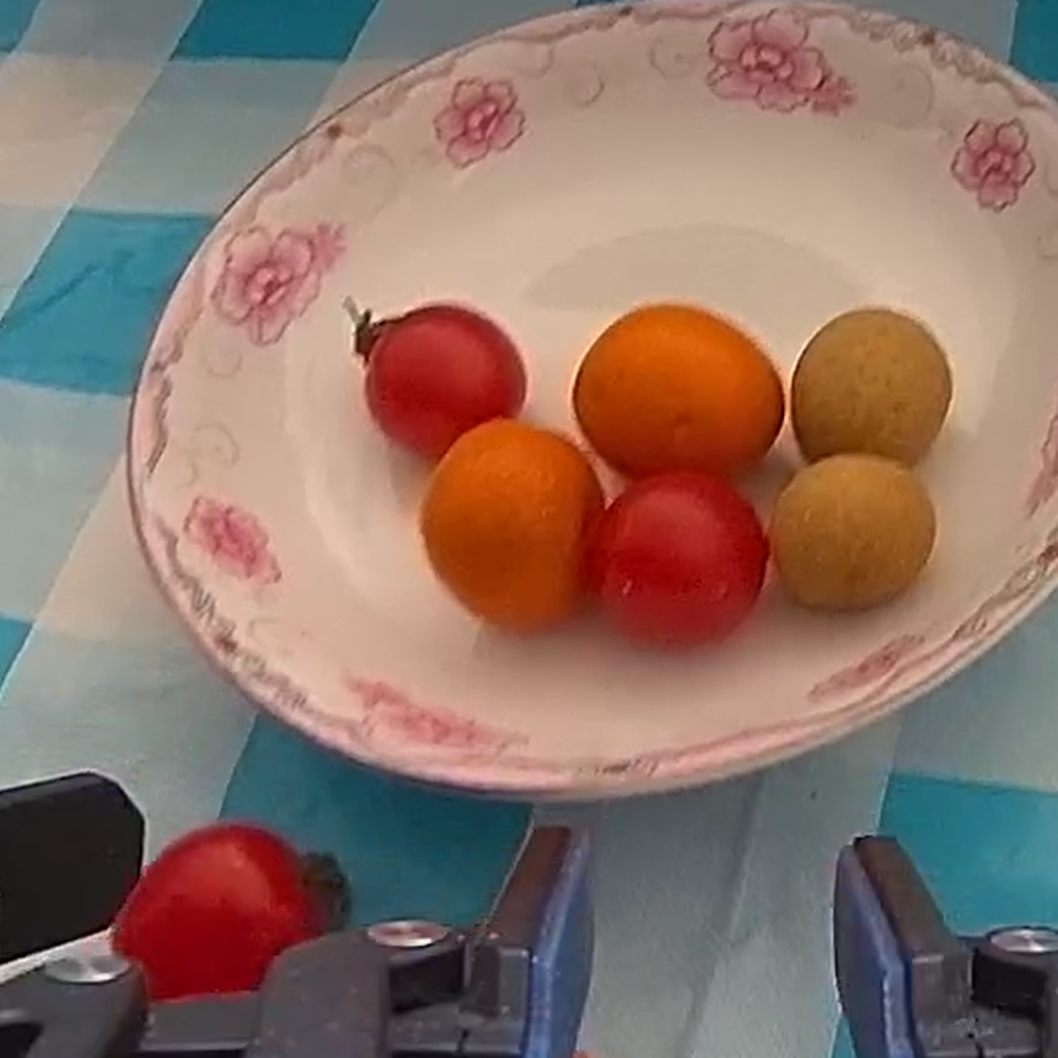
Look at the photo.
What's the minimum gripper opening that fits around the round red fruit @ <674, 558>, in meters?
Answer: 0.028m
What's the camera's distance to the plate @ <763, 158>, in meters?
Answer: 0.296m
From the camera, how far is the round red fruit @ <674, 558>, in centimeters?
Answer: 22.2cm
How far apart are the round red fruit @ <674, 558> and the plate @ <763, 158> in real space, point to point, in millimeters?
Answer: 111mm
